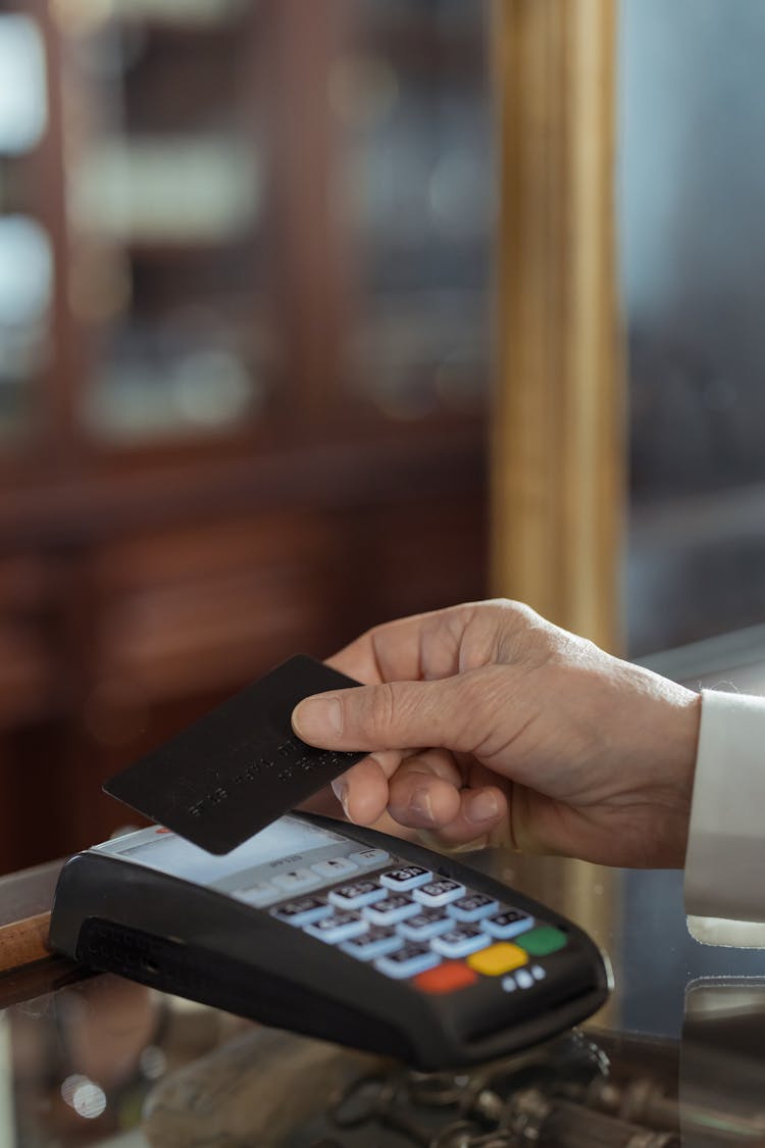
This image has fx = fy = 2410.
The length of the black credit card is about 0.08m.
